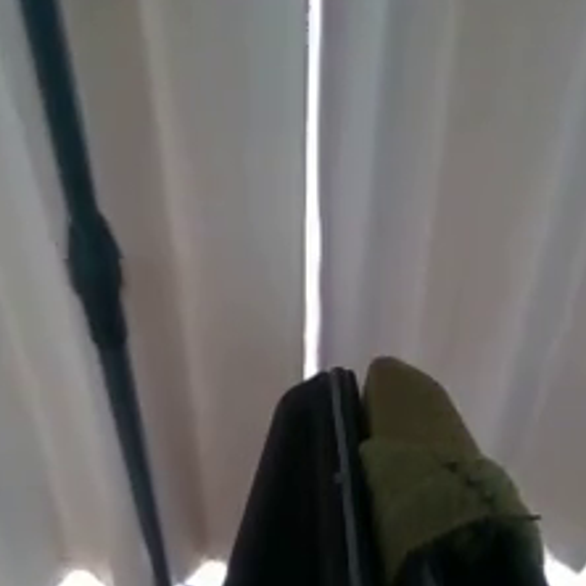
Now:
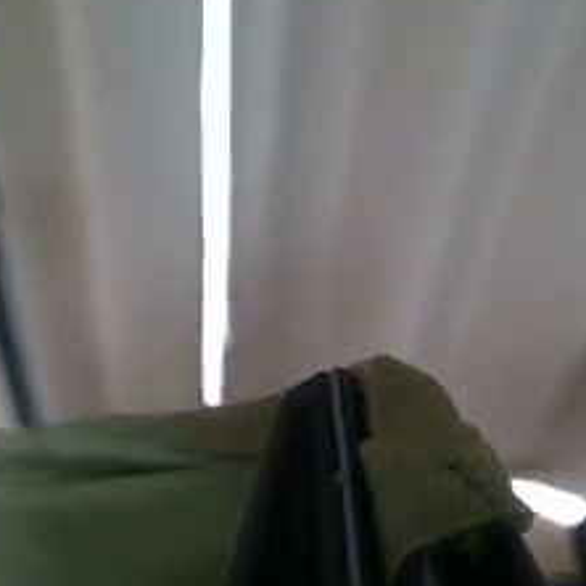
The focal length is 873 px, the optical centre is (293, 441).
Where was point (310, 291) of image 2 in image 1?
[401, 344]
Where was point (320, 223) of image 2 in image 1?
[410, 275]
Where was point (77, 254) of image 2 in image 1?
[172, 326]
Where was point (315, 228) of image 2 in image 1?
[405, 280]
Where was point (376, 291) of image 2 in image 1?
[467, 338]
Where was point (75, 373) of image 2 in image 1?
[168, 443]
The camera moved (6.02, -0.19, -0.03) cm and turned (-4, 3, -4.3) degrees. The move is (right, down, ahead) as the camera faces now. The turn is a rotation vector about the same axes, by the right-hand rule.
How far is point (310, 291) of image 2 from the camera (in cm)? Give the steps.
Same point in image 1: (401, 344)
Lens distortion: small
Without the rotation = (401, 344) rotated by (4, -3, 4.3) degrees = (365, 289)
Disparity in x = 365 - 310 = 55 px
Pixels from centre = 365 - 293 = 72 px
Depth = (focal length * move right - pixels from centre * move ahead) / disparity = (873 * 6.02 - 72 * (-0.03)) / 55 = (5255.46 - (-2.16)) / 55 = 5257.62 / 55 = 95.6 cm
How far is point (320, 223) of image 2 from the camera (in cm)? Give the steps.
Same point in image 1: (410, 275)
Lens distortion: small
Without the rotation = (410, 275) rotated by (4, -3, 4.3) degrees = (380, 220)
Disparity in x = 380 - 320 = 60 px
Pixels from centre = 380 - 293 = 87 px
Depth = (focal length * move right - pixels from centre * move ahead) / disparity = (873 * 6.02 - 87 * (-0.03)) / 60 = (5255.46 - (-2.61)) / 60 = 5258.07 / 60 = 87.6 cm
